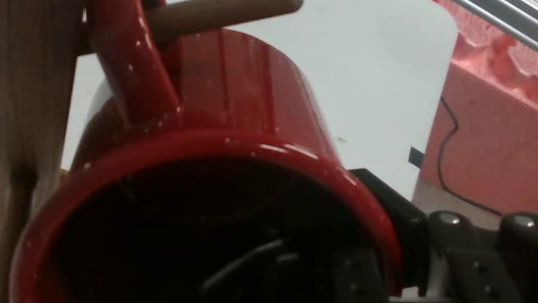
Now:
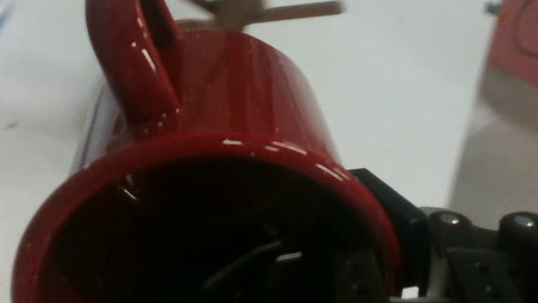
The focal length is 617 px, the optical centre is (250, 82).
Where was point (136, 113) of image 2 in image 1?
on the gripper
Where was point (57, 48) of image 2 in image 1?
out of view
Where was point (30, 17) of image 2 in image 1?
out of view
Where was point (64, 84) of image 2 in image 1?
out of view
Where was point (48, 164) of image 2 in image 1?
out of view
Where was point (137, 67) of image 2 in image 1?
moved
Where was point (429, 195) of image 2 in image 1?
out of view
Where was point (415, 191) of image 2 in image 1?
out of view
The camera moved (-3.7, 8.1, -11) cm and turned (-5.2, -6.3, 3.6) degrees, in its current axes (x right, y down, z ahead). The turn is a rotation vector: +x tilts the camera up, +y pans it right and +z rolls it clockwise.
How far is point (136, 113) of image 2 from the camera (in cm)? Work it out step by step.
In image 1: it moves with the camera, so can't triangulate
Estimated depth ≈ 11.8 cm
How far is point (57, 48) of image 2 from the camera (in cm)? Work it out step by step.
In image 1: out of view, so can't triangulate
Estimated depth ≈ 52.7 cm
